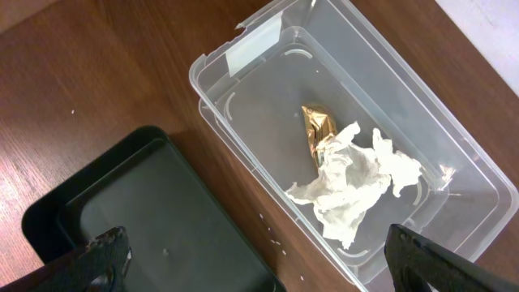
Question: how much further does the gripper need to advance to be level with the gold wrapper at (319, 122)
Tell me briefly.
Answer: About 24.2 centimetres, forward only.

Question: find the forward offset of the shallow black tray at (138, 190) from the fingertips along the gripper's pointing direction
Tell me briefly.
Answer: That'd be 20.6 centimetres.

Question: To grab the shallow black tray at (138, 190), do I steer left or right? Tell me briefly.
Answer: Hmm, left.

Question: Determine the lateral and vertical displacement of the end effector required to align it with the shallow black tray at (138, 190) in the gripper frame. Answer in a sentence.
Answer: The gripper should go 15.6 centimetres to the left and 12.5 centimetres down.

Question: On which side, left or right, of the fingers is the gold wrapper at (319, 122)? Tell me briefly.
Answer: That's right.

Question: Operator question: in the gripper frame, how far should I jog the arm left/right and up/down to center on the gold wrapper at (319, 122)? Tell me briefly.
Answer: It's 7.5 centimetres to the right and 4.7 centimetres down.

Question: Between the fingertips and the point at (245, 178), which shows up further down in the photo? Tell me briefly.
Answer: In the photo, the fingertips appear further down.

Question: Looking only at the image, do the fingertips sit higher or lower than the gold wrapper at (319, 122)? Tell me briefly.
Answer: The fingertips are lower in the image.

